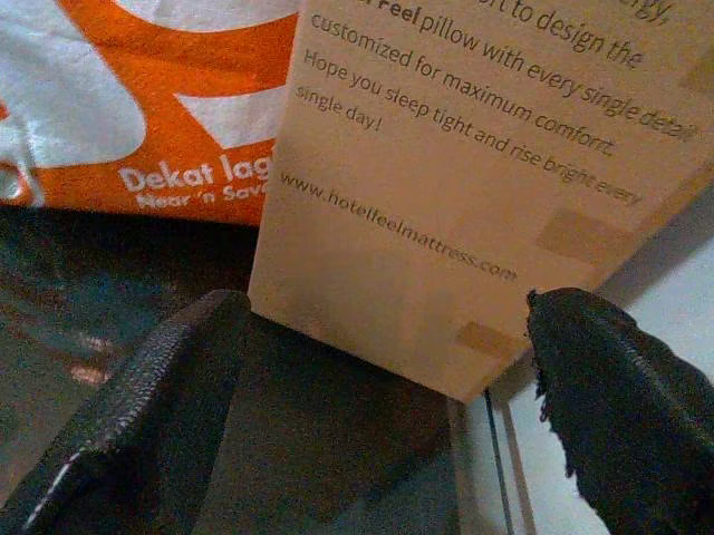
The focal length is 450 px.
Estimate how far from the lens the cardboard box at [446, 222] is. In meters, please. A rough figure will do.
0.24 m
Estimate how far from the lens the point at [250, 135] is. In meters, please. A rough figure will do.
0.29 m
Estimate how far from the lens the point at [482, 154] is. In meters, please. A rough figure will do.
0.21 m
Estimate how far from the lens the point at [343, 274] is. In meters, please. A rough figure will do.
0.28 m
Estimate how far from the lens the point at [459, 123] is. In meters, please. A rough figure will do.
0.20 m
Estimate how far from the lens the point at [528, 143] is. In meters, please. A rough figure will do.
0.20 m
